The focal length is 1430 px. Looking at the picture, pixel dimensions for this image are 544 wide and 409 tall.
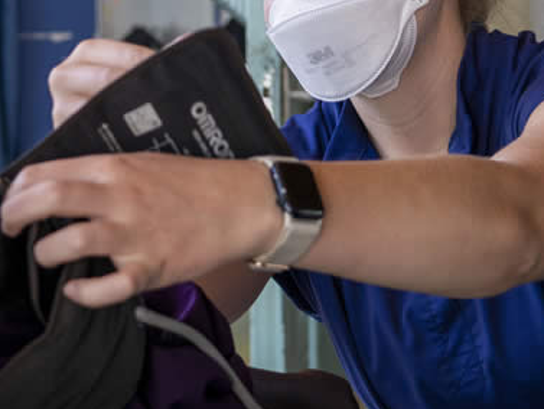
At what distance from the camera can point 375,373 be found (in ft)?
5.68

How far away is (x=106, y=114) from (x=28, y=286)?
0.47 feet

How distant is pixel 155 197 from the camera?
921mm

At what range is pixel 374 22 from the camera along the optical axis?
1693 mm

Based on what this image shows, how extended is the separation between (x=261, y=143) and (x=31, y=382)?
247 millimetres

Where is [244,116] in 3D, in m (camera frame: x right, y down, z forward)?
(-0.02, -0.06, 1.04)

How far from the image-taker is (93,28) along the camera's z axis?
189 inches

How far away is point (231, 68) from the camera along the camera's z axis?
3.35 feet

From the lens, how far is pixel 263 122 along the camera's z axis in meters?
1.04

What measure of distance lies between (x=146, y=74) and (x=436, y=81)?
83 centimetres

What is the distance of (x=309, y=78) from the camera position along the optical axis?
1.76 metres

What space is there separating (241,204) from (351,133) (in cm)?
89

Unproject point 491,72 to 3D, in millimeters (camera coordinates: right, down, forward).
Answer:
(252, -153, 1701)

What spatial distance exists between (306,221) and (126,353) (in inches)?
6.1

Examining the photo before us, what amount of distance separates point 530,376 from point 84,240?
0.86 m

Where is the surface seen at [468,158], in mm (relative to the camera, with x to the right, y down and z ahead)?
(149, -36, 1126)

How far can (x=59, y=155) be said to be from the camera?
100cm

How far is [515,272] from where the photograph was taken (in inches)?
44.0
